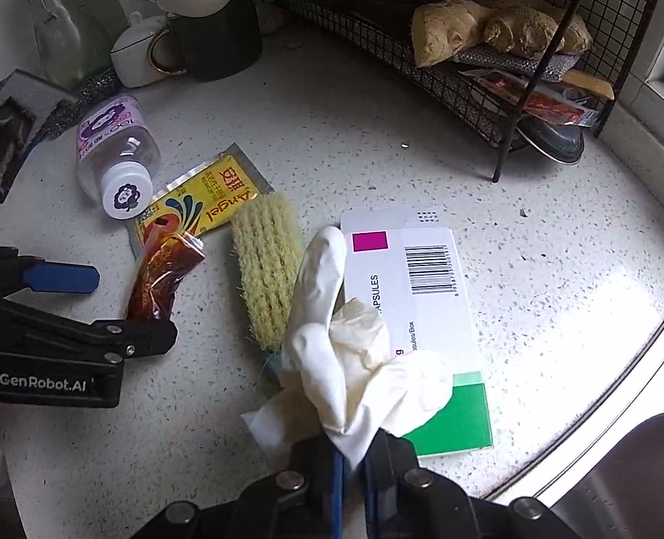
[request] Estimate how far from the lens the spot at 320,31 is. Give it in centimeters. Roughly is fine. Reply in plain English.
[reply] In this image, the depth of the spot at 320,31 is roughly 36 centimeters.
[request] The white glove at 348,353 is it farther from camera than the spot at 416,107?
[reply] Nope
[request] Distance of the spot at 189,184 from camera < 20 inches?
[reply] Yep
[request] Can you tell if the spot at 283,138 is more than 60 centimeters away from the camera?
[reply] Nope
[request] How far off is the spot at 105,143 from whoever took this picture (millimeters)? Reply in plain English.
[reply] The spot at 105,143 lies at roughly 214 millimeters from the camera.
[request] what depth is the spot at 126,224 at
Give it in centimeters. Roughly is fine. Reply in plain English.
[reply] Seen from the camera, the spot at 126,224 lies at a depth of 23 centimeters.
